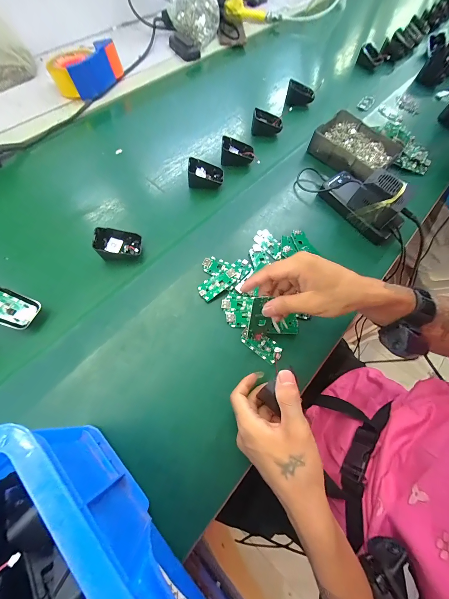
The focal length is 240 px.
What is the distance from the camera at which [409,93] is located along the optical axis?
2.185 ft

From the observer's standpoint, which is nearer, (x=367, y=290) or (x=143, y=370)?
(x=367, y=290)

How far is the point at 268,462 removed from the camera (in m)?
0.24

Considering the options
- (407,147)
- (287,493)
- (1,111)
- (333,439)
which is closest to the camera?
(287,493)

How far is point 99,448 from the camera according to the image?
0.28m

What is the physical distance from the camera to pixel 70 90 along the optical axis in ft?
1.77

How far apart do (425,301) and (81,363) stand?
1.461 ft

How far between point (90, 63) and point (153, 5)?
16.51 inches

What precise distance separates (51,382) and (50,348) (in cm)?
5.0

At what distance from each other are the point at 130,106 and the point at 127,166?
0.469 feet

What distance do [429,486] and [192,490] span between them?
0.861 ft

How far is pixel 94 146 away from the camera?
25.10 inches

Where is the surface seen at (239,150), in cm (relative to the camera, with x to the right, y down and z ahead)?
(3.1, -30.8, 50.7)

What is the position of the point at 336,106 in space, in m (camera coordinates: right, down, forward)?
(0.378, -0.652, 0.828)

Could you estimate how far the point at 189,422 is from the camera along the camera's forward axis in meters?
0.32

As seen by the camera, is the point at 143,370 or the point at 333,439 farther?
the point at 333,439

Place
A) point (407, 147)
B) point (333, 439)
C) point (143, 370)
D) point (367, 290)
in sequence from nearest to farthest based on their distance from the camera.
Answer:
1. point (367, 290)
2. point (143, 370)
3. point (333, 439)
4. point (407, 147)

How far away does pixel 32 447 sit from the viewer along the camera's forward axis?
6.78 inches

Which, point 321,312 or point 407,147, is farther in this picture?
point 407,147

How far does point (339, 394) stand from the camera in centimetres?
44.3

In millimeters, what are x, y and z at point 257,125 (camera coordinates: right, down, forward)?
(72, -383, 538)

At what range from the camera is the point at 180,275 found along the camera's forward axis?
392 millimetres

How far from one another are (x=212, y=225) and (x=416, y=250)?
622 millimetres
